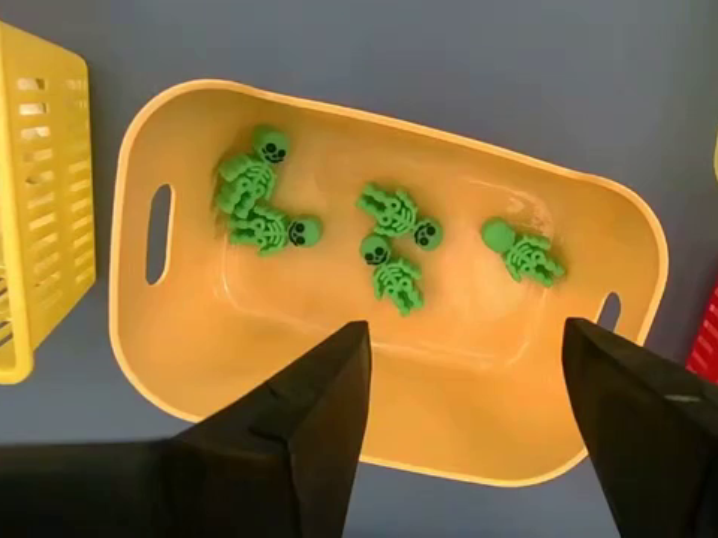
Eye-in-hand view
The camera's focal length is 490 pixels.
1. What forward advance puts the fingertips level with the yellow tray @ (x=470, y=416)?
approximately 5cm
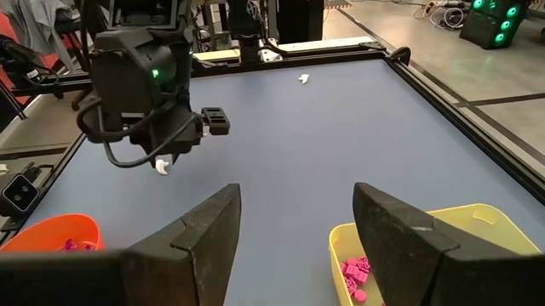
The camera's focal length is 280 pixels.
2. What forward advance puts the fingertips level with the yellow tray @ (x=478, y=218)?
approximately 16cm
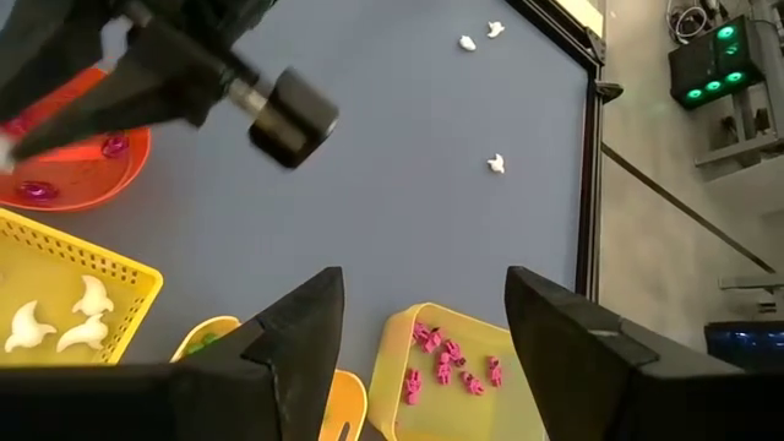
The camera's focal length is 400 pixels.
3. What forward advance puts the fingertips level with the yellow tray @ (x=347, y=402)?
approximately 17cm
